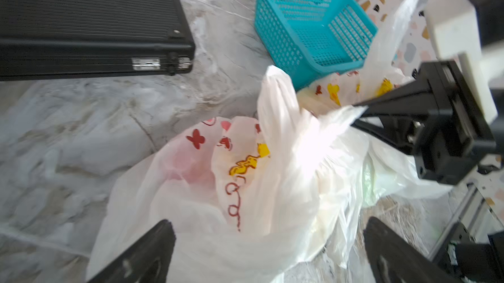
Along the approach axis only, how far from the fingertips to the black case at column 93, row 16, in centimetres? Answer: 20.1 centimetres.
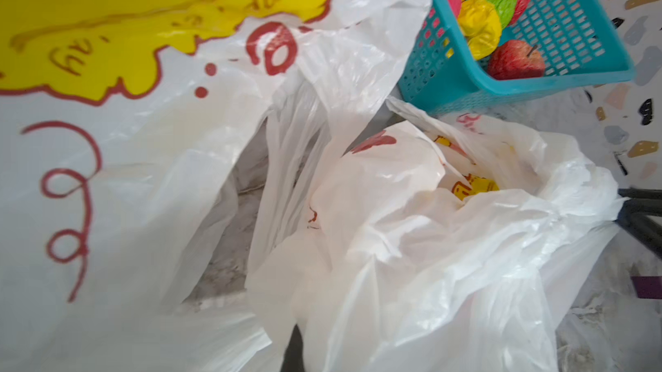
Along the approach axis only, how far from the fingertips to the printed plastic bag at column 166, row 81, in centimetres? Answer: 4.2 centimetres.
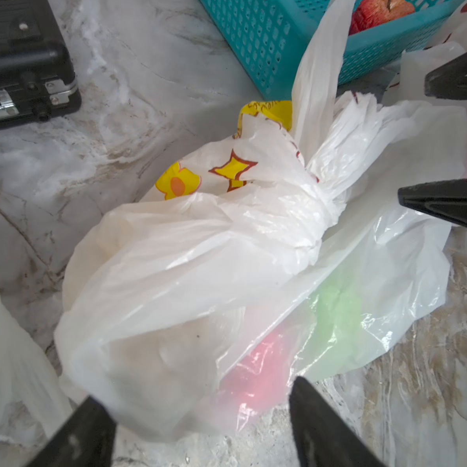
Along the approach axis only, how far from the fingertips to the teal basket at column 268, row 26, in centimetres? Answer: 22.2 centimetres.
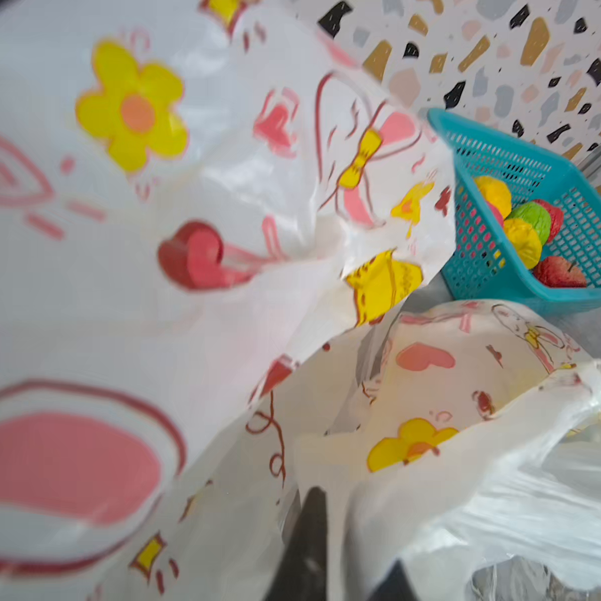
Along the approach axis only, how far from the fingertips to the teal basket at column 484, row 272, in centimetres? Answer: 27.3 centimetres.
